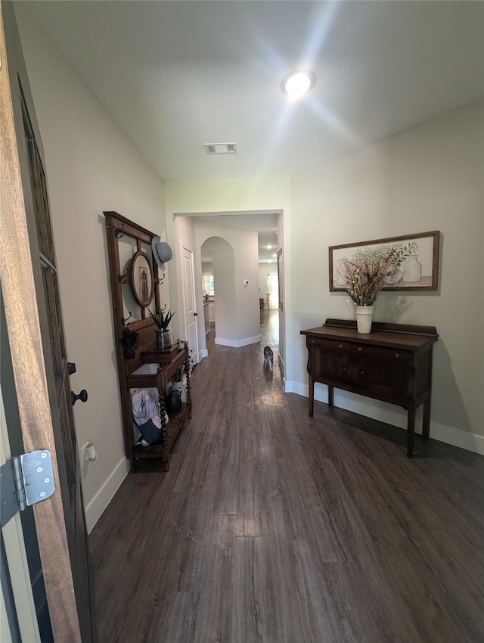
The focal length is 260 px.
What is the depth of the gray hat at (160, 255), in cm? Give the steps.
Edges: (151, 239), (164, 269)
Physical span: about 32.7 cm
Span in pixels = sqrt((164 - 151)^2 + (269 - 239)^2) = 33 px
Depth = focal length * physical span / span in pixels = 260 * 32.7 / 33 = 257.6 cm
